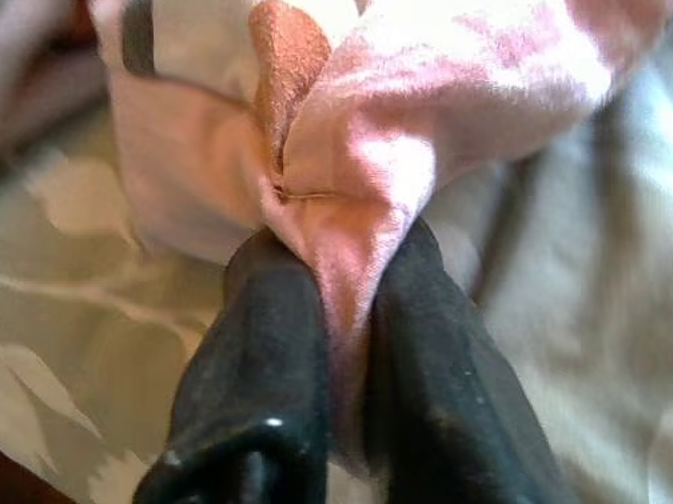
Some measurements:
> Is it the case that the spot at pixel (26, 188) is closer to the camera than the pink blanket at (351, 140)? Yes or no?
No
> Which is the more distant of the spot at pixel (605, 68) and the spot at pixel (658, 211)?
The spot at pixel (658, 211) is deeper.
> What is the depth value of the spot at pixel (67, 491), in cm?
Roughly 17.1 centimetres from the viewpoint.
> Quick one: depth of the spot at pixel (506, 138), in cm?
It's about 9.3 centimetres away.
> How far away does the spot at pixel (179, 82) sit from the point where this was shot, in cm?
Looks like 10.4 centimetres.
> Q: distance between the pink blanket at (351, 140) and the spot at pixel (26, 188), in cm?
Close to 12.8 centimetres.
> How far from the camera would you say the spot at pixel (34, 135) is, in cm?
It's 15.9 centimetres away.
